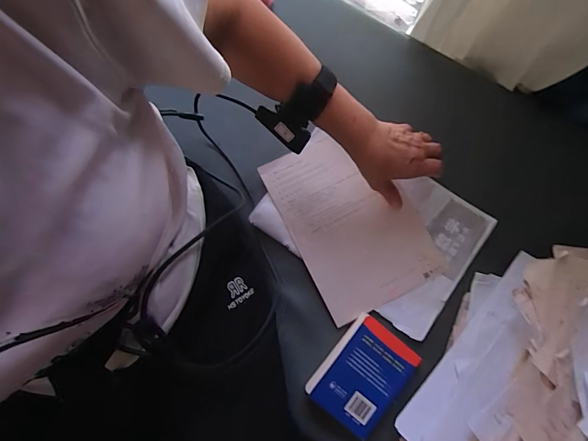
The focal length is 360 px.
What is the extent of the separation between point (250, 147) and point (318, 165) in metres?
0.10

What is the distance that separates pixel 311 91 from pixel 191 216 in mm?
182

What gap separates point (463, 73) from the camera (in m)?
0.58

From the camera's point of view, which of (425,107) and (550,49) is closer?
(550,49)

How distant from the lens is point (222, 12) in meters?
0.32

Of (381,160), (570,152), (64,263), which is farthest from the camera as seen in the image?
(570,152)

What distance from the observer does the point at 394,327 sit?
0.49m

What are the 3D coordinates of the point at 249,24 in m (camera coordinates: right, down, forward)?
(-0.042, -0.182, 0.332)

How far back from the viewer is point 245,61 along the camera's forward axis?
0.35 meters

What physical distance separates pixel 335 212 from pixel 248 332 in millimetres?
213

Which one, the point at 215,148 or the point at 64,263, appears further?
the point at 215,148

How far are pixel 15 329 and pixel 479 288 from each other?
492mm

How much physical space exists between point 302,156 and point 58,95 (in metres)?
0.39

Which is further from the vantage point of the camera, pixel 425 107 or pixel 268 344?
pixel 425 107

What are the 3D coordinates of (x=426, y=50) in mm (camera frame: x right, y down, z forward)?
(215, -275, 581)

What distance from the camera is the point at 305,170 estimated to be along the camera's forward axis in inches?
21.08

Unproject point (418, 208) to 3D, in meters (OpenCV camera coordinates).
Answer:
(0.180, -0.017, 0.518)

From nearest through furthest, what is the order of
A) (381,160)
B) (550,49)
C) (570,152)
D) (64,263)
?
(64,263)
(381,160)
(550,49)
(570,152)

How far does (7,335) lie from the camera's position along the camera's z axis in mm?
210

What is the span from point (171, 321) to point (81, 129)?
23.6 centimetres

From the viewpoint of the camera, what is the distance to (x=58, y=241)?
0.20 metres

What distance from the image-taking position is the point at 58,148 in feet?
0.58

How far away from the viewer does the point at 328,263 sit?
0.51 m
